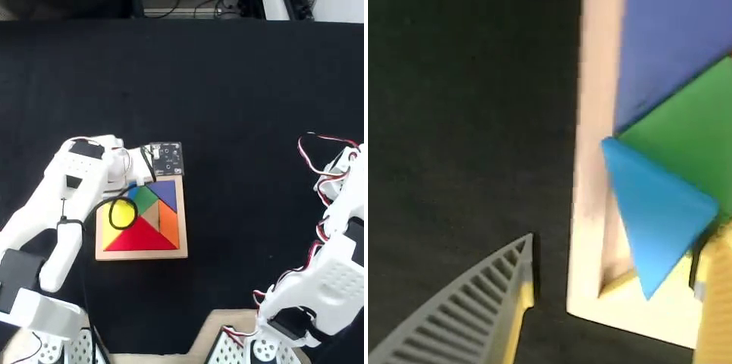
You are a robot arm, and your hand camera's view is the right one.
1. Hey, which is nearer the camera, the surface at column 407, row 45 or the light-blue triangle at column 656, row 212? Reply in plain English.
For the surface at column 407, row 45 versus the light-blue triangle at column 656, row 212, closer to the camera is the light-blue triangle at column 656, row 212.
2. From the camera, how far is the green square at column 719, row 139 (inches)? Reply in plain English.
In camera coordinates, the green square at column 719, row 139 has a depth of 4.9 in.
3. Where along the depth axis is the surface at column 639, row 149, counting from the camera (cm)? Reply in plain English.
In camera coordinates, the surface at column 639, row 149 has a depth of 13.3 cm.
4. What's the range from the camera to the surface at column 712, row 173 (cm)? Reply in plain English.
The surface at column 712, row 173 has a depth from the camera of 12.7 cm.
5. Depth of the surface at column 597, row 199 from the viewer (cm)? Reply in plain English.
The range from the camera to the surface at column 597, row 199 is 15.1 cm.
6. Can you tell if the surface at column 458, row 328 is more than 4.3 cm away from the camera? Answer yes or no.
yes
